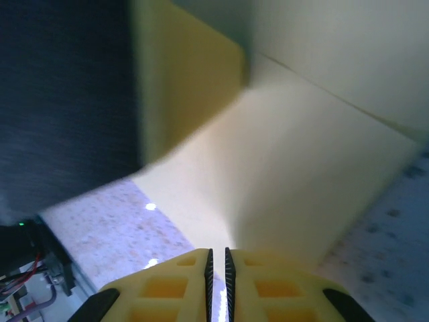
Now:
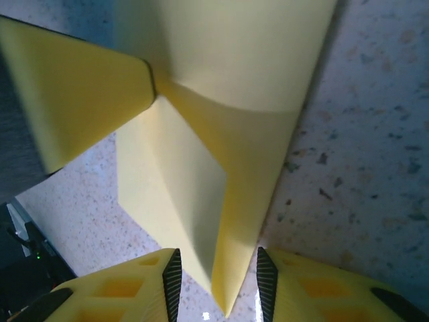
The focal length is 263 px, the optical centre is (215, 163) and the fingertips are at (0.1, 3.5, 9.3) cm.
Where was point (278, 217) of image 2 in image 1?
[371, 227]
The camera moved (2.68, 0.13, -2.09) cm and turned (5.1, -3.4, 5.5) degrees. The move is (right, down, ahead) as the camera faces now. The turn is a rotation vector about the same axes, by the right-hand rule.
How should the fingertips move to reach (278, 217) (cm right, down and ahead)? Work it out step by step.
In image 1: (371, 227)
Lens distortion: small
Without the rotation = (371, 227) rotated by (-5.1, 3.4, -5.5) degrees = (404, 238)
Disparity in x = 404 - 278 = 126 px
Pixels from centre = 404 - 215 = 189 px
Depth = (focal length * move right - pixels from centre * move ahead) / disparity = (263 * 2.68 - 189 * (-2.09)) / 126 = (704.84 - (-395.01)) / 126 = 1099.85 / 126 = 8.7 cm
Right of the camera = (x - centre x) * depth / focal length = (278 - 215) * 8.7 / 263 = 2.1 cm
Down from the camera = (y - centre y) * depth / focal length = (217 - 163) * 8.7 / 263 = 1.8 cm
From the fingertips = (right, down, depth) - fingertips = (2.1, 1.8, 8.7) - (0.1, 3.5, 9.3) = (2.0, -1.7, -0.6) cm
Between the fingers? maybe
